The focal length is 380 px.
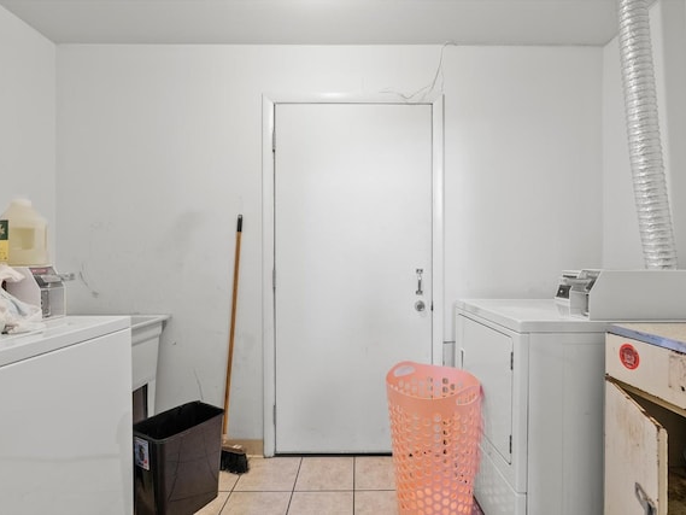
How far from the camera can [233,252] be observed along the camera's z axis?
212 cm

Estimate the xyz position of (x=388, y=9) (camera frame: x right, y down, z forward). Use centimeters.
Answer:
(22, -119, 179)

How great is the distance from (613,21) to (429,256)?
1.48m

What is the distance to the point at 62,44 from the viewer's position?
2.15 metres

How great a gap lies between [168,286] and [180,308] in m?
0.14

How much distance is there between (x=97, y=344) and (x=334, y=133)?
149 centimetres

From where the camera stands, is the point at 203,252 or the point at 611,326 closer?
the point at 611,326

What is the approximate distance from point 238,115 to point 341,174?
2.18ft

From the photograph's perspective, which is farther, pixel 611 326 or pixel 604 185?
pixel 604 185

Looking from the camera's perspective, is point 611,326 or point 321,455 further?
point 321,455

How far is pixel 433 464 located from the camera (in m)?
1.37

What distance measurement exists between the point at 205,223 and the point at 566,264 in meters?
2.02

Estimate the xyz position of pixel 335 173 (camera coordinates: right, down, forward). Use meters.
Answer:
(-0.04, -0.46, 2.07)

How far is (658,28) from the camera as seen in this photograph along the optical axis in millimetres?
1643

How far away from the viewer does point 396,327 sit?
6.77ft

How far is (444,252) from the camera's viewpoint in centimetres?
206

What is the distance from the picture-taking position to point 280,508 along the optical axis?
5.48 feet

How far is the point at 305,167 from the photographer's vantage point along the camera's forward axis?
208cm

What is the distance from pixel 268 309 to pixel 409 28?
1.65 metres

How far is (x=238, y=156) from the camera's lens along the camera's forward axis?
2114 mm

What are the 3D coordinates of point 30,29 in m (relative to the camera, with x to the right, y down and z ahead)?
(-1.60, -1.17, 2.01)
